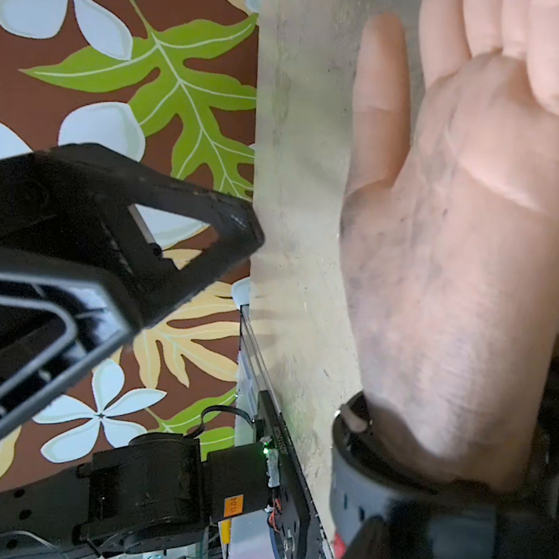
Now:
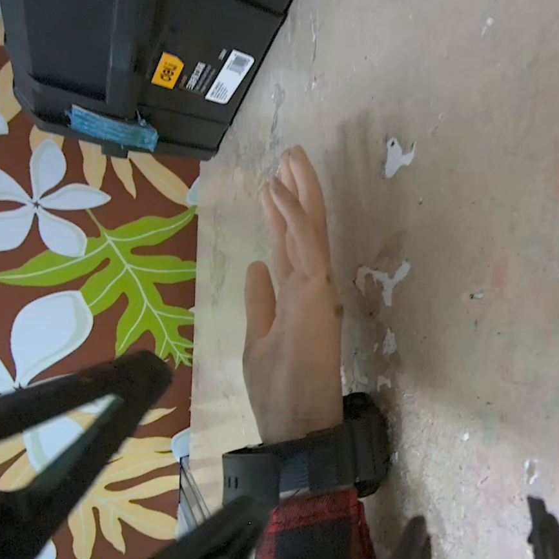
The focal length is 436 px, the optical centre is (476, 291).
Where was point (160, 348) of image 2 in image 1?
[218, 186]
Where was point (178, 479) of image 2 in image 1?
[238, 327]
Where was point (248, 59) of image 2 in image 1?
out of view
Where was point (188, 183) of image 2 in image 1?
out of view
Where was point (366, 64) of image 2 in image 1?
out of view
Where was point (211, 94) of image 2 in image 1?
out of view
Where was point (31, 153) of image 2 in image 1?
out of view
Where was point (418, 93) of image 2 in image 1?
out of view
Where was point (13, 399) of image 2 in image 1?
moved
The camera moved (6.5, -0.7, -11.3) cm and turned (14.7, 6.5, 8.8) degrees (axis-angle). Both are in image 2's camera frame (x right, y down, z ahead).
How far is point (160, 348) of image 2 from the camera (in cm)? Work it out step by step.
In image 1: (218, 186)
Lens distortion: small, but non-square pixels can throw off triangulation
Estimated depth ≈ 68.8 cm
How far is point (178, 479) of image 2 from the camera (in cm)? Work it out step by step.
In image 1: (238, 327)
Lens distortion: small, but non-square pixels can throw off triangulation
Estimated depth ≈ 71.6 cm
